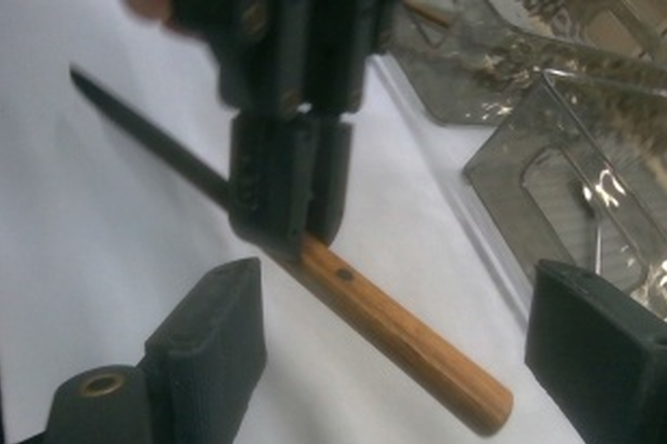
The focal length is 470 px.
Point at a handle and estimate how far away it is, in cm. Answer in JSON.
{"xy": [463, 386], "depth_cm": 13.0}
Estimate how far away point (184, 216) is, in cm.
19.3
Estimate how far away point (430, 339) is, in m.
0.136
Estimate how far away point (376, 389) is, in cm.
19.0
